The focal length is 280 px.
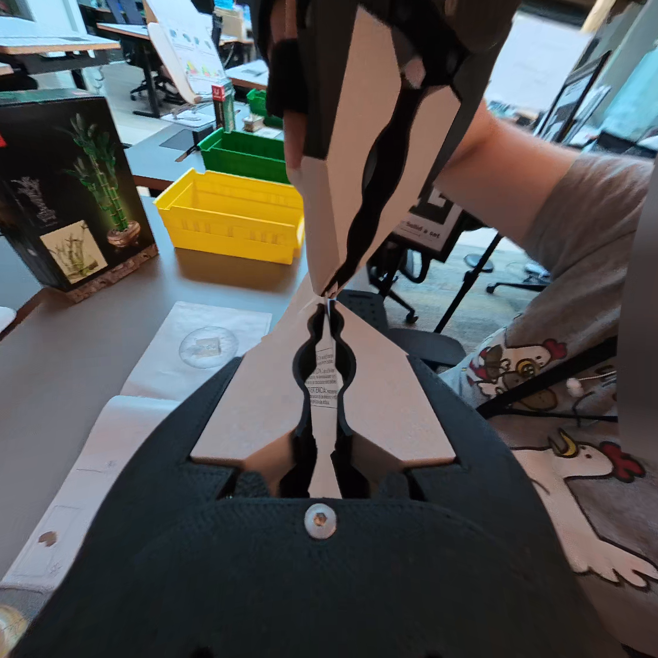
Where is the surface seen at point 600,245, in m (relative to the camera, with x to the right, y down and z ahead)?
(0.283, -0.087, 0.288)

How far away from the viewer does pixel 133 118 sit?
3.436 m

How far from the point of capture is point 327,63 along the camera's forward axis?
8.4 centimetres

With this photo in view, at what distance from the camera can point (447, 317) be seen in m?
1.116

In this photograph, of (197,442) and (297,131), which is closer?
(197,442)

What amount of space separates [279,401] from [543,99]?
4511 mm

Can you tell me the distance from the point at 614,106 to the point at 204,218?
732.8 centimetres

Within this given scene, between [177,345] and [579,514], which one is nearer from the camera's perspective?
[579,514]

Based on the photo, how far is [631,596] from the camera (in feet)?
0.728

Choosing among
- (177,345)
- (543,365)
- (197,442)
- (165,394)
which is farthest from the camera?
(177,345)

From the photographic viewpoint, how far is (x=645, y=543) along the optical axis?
21.8 centimetres

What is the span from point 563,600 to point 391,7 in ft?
0.495

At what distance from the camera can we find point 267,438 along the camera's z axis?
0.069m

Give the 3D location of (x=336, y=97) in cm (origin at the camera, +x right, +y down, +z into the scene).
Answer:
(0.2, -7.5, 9.0)

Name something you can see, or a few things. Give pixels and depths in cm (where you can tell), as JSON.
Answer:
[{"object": "green bin", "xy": [245, 153]}, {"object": "white paper parts bag", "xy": [322, 395], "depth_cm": 19.1}, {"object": "yellow bin", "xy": [231, 217], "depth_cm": 55.2}, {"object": "grey table", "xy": [71, 356], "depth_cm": 40.1}]

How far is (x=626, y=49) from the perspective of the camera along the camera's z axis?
468.0 cm

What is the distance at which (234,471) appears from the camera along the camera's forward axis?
2.47 inches

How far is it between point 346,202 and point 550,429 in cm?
33.2
